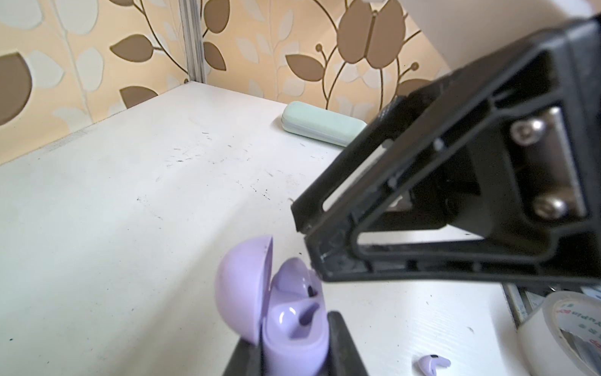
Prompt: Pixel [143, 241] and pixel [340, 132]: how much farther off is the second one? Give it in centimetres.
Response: Something like 19.2 cm.

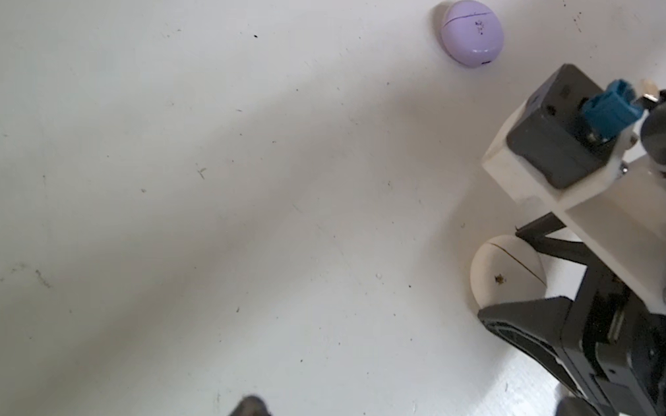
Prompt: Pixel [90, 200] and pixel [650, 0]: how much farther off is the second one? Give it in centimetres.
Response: Something like 13.5 cm.

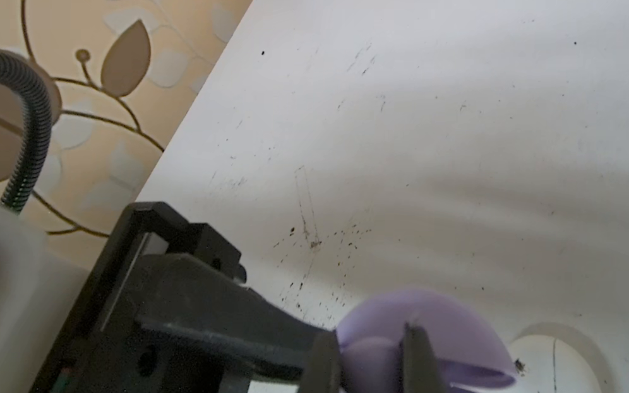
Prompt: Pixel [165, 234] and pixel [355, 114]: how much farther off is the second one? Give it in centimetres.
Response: Something like 23.3 cm.

